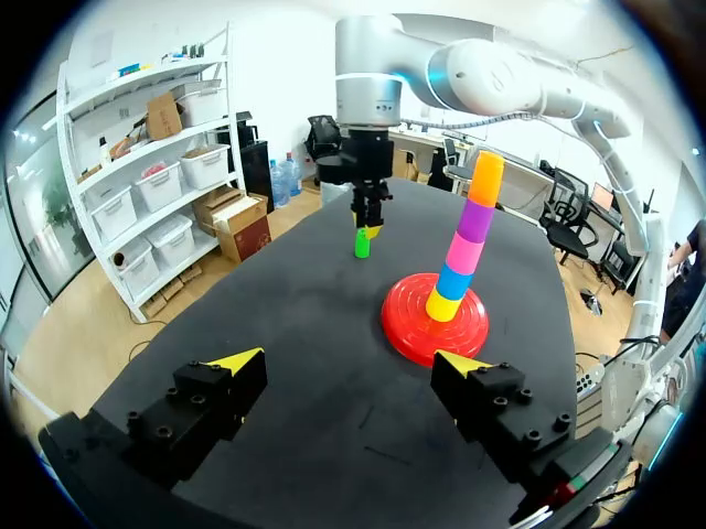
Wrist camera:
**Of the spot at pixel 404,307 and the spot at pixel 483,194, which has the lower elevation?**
the spot at pixel 404,307

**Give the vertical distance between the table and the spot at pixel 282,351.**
about 0.0cm

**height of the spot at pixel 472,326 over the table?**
about 2.5cm

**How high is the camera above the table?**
about 28.4cm

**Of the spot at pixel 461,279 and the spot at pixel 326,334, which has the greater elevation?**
the spot at pixel 461,279

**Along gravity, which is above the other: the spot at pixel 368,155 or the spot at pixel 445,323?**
the spot at pixel 368,155

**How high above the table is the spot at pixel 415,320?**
about 2.4cm

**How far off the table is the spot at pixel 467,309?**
about 2.6cm

